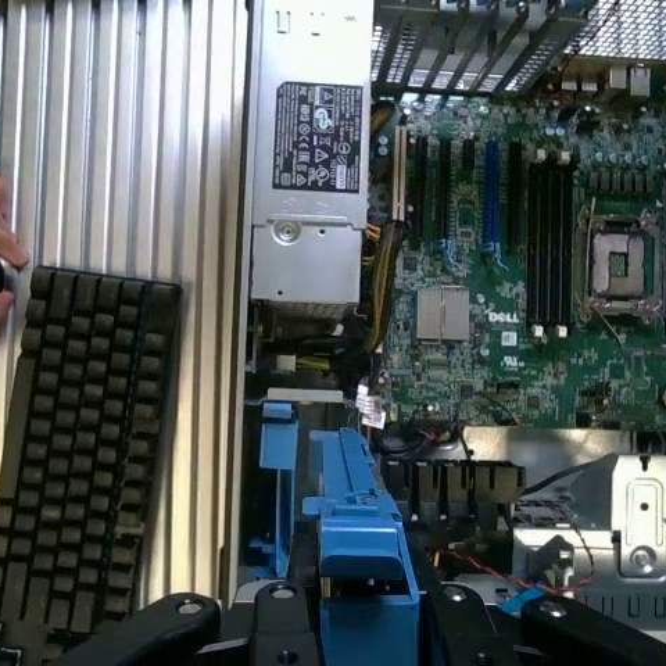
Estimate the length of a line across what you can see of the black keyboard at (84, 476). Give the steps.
True size ≈ 12.1 cm
Opposite edges: (2, 462), (148, 487)
Apparent size = √((148 − 2)² + (487 − 462)²) = 148 px
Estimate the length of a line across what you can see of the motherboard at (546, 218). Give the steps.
True size ≈ 28.7 cm
Opposite edges: (543, 426), (548, 100)
Apparent size = √((548 − 543)² + (426 − 100)²) = 326 px
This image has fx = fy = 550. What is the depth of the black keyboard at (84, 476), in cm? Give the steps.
Distance from the camera = focal length × true size / apparent size = 550 × 12.1 / 148 = 45.0 cm
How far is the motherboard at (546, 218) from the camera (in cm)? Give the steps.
Distance from the camera = focal length × true size / apparent size = 550 × 28.7 / 326 = 48.4 cm
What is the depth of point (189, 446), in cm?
47.6
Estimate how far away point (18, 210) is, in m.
0.480
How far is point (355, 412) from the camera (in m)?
0.398
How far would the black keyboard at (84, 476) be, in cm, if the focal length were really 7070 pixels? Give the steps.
Distance from the camera = focal length × true size / apparent size = 7070 × 12.1 / 148 = 578.0 cm
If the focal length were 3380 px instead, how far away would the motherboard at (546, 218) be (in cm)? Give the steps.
Distance from the camera = focal length × true size / apparent size = 3380 × 28.7 / 326 = 297.6 cm
